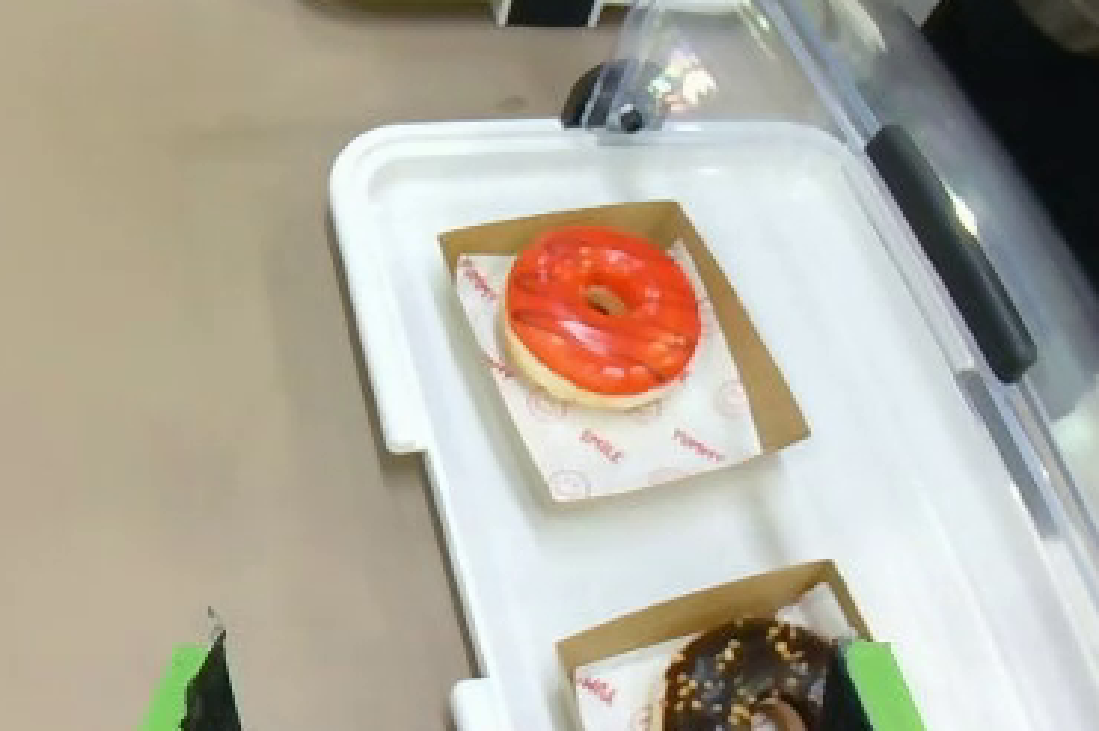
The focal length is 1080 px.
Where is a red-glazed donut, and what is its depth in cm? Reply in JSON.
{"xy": [601, 307], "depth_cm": 47.6}
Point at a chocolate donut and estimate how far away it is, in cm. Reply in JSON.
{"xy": [752, 670], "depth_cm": 39.1}
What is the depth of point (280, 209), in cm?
51.4
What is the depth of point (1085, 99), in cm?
60.6
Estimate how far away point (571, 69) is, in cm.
62.1
